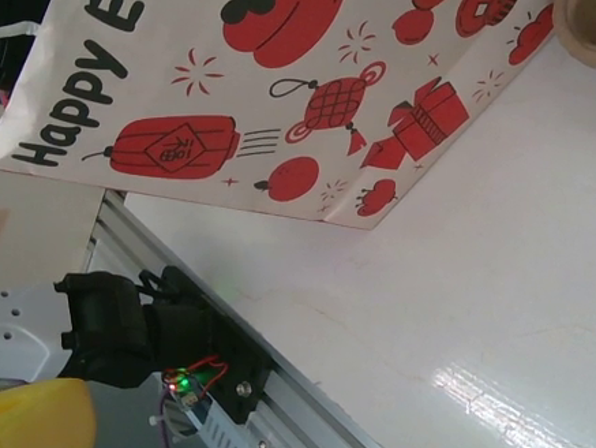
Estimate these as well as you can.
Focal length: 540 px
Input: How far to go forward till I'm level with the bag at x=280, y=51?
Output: The bag at x=280, y=51 is 7.1 in ahead.
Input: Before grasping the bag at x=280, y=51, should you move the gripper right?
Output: No.
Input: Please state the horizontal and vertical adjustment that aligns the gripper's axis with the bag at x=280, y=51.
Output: Shift 1.4 in to the left and 1.2 in up.
